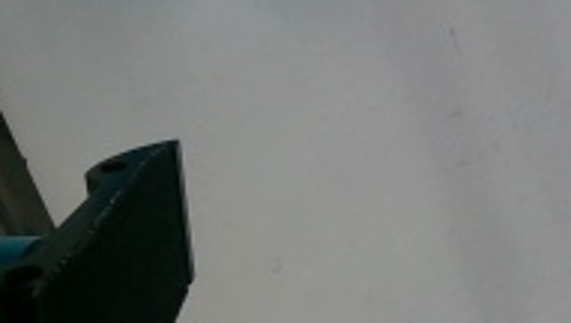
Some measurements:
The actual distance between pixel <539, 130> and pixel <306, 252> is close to 146 mm.
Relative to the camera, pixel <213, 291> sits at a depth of 370 mm.
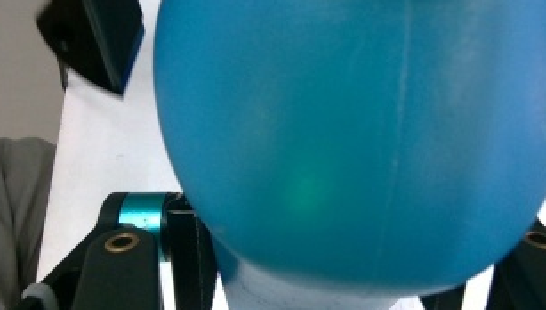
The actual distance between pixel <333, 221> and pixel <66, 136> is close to 393 mm.
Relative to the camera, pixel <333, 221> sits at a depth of 49 mm.
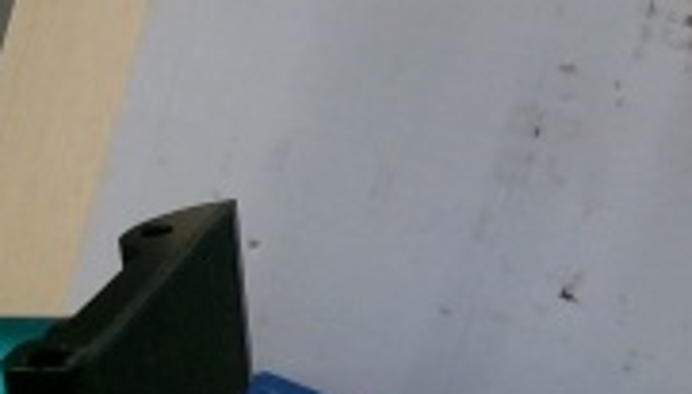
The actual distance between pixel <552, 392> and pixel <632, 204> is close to 94 mm.
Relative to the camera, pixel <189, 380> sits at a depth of 92 mm.
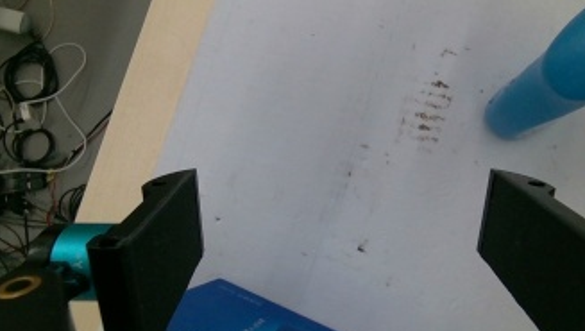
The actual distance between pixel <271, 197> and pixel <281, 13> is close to 200 mm.
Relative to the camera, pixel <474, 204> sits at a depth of 365 mm.
